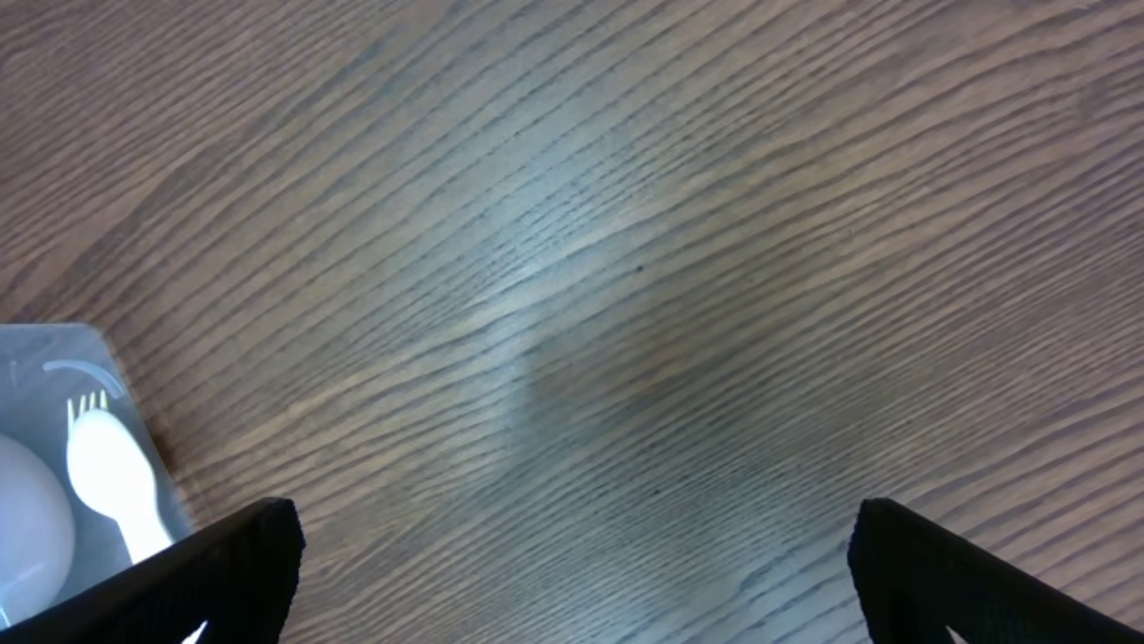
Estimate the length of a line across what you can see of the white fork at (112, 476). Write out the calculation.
True size ≈ 3.5 cm
Edges: (77, 495), (147, 458)
Size in pixels = √((147 − 77)² + (495 − 458)²) = 79 px
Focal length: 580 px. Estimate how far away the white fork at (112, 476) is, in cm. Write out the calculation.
Depth = focal length × true size ÷ size in pixels = 580 × 3.5 ÷ 79 = 25.7 cm
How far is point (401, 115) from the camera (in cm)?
25.2
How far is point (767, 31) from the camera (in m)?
0.239
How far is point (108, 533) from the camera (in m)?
0.265
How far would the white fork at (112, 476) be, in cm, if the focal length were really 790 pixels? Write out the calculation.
Depth = focal length × true size ÷ size in pixels = 790 × 3.5 ÷ 79 = 35.0 cm
